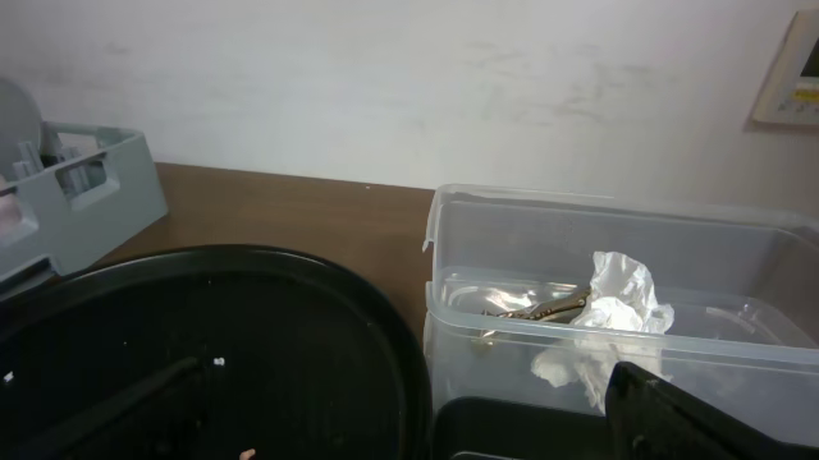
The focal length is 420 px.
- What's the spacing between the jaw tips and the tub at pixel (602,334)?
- ~170 millimetres
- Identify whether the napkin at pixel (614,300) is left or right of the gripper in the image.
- Right
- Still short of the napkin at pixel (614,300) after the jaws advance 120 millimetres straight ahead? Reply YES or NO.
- YES
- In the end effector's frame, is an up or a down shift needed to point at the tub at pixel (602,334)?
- Down
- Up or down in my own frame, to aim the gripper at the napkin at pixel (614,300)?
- Down
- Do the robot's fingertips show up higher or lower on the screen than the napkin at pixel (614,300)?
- Lower
